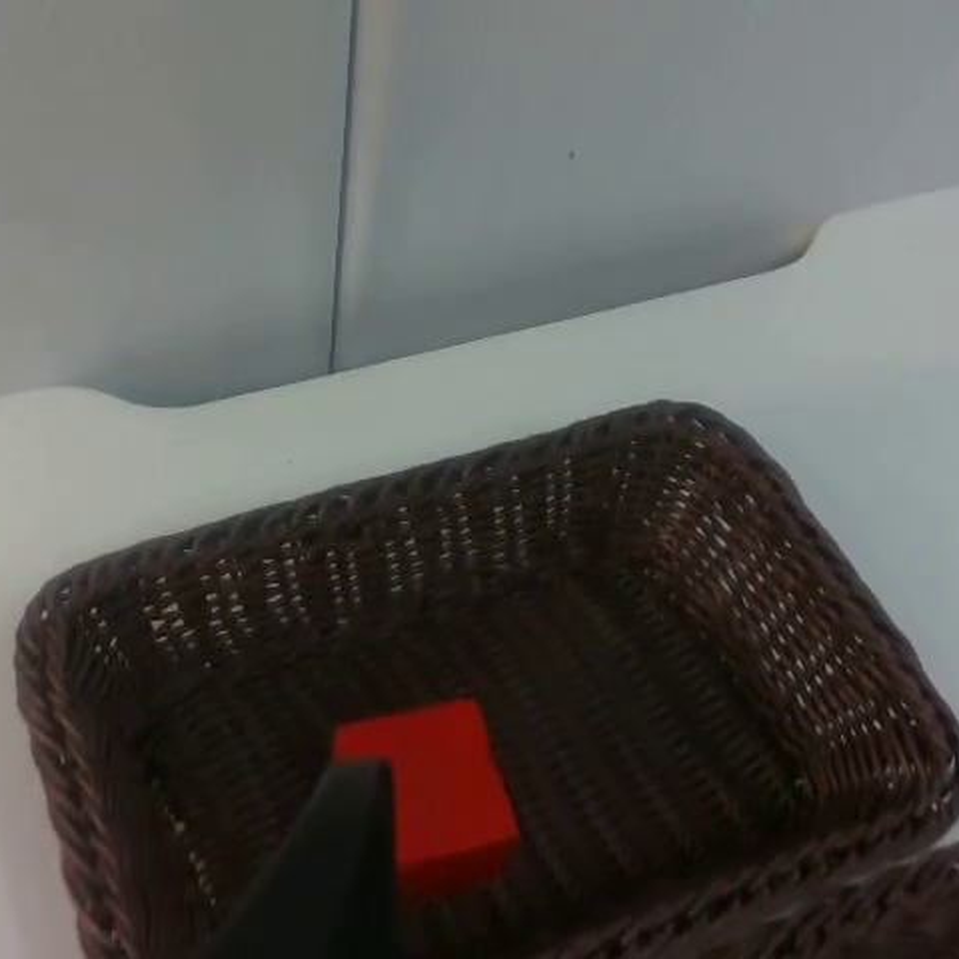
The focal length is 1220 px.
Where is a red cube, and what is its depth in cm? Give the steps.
Pixel: (456, 824)
Opposite edges: (400, 713), (459, 889)
Size in the image = sqrt((459 - 400)**2 + (889 - 713)**2) = 186 px
Physical size ~ 6.3 cm
Depth = focal length * physical size / size in the image = 1220 * 6.3 / 186 = 41.3 cm
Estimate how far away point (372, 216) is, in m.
0.547
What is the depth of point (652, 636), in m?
0.493
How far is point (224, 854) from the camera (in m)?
0.424
